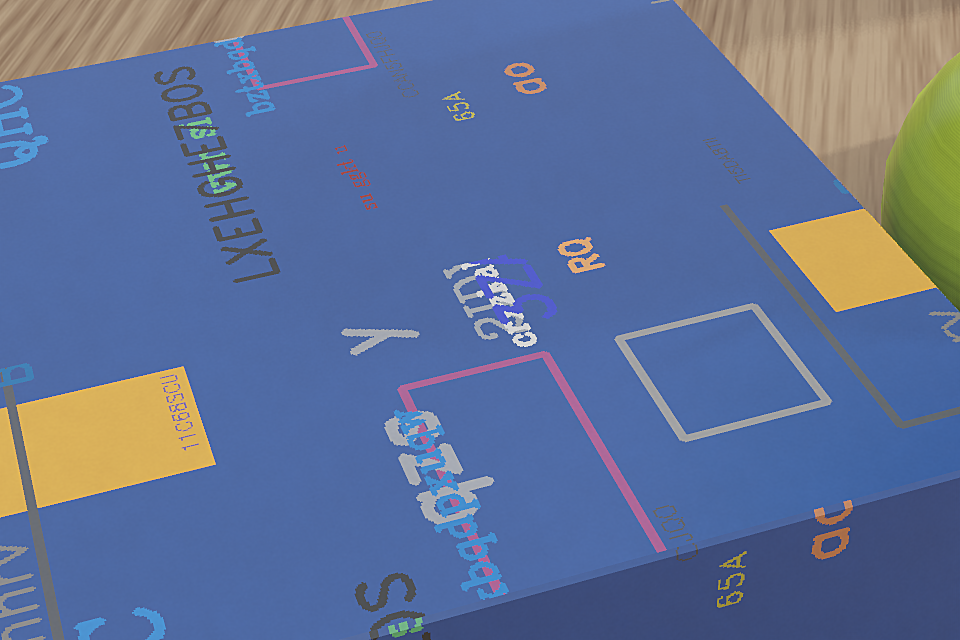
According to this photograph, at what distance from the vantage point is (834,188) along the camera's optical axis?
1.114 feet

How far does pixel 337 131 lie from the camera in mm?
362

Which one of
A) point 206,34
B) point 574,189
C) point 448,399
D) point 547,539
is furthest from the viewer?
point 206,34

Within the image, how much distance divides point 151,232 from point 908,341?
0.140 meters

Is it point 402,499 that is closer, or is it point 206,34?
point 402,499

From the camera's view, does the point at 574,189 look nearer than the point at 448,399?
No

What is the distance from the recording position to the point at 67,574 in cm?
26.6

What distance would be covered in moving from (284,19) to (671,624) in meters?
0.283

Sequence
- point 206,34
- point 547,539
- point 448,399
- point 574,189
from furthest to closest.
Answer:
point 206,34
point 574,189
point 448,399
point 547,539

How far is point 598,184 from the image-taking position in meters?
0.343

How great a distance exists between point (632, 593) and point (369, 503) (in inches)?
1.68

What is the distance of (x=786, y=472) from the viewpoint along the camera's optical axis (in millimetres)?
278

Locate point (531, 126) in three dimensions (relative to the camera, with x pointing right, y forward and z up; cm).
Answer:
(1.0, 36.1, 3.9)

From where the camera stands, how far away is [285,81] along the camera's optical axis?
1.242ft

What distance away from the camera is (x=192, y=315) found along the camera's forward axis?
0.315 metres

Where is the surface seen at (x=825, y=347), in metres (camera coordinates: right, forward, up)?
(0.058, 0.302, -0.005)

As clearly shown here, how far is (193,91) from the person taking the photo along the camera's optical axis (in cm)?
37.6

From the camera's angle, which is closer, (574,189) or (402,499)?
(402,499)

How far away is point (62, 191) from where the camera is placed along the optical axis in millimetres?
348

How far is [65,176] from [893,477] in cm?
17.2

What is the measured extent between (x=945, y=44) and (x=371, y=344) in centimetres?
24.4

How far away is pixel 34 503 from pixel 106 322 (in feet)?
0.150

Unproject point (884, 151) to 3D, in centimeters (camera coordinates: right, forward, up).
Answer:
(10.1, 44.5, 4.2)
